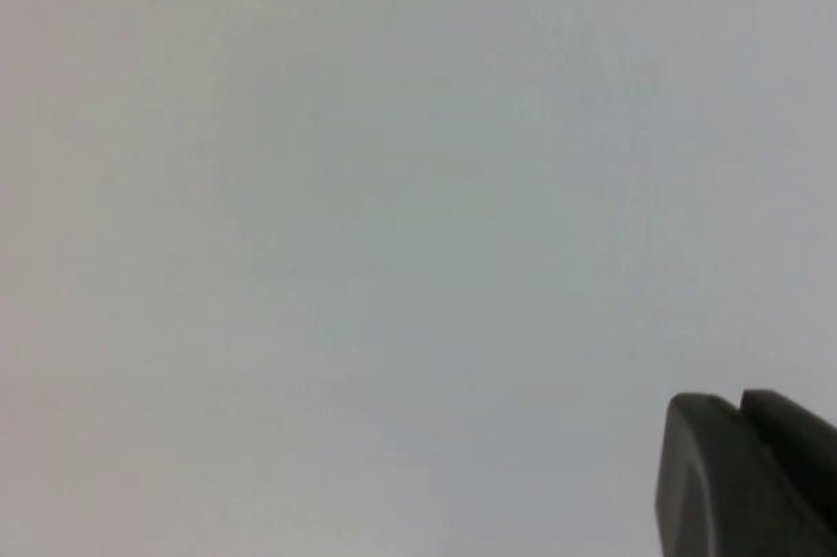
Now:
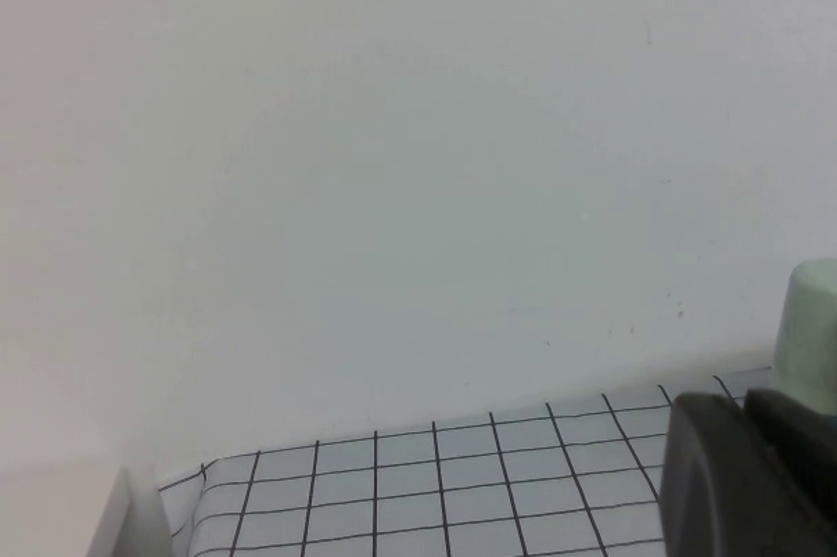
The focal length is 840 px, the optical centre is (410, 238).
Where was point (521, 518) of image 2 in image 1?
out of view
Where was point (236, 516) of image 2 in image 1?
out of view
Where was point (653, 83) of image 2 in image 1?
out of view
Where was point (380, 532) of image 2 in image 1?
out of view
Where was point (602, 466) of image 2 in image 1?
out of view
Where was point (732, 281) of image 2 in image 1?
out of view
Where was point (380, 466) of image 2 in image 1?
out of view
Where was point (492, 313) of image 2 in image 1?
hidden
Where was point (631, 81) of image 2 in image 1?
out of view
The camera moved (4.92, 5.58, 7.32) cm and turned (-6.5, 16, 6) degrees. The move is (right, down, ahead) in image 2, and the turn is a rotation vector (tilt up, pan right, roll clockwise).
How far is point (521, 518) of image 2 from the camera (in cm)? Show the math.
In image 1: out of view, so can't triangulate
Depth by eye ~ 54.8 cm
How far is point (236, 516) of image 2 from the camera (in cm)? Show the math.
In image 1: out of view, so can't triangulate
Depth by eye ~ 58.7 cm
